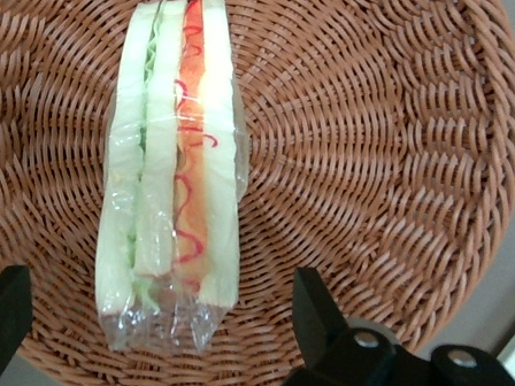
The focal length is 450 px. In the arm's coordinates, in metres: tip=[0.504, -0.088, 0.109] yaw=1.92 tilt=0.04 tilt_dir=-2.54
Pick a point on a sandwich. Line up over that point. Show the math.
Sandwich: pixel (170, 184)
Going straight down, the gripper lands at: (165, 275)
Offset right in the image ~ 0.003 m
Offset up in the image ~ 0.034 m
Image right, in the arm's axes = (cos(yaw), sin(yaw)) = (cos(1.92), sin(1.92)) = (-0.342, 0.940)
Image up, in the arm's axes = (-sin(yaw), cos(yaw)) = (-0.940, -0.342)
Move = offset right * image right + offset up * image up = 0.003 * (-0.342, 0.940) + 0.034 * (-0.940, -0.342) = (-0.033, -0.009) m
Target = tip + move = (0.504, -0.088) + (-0.033, -0.009) = (0.471, -0.097) m
Length of the move = sqrt((-0.033)**2 + (-0.009)**2) = 0.034 m
Lined up to begin with (within 0.02 m)? 0.034 >= 0.02, so no
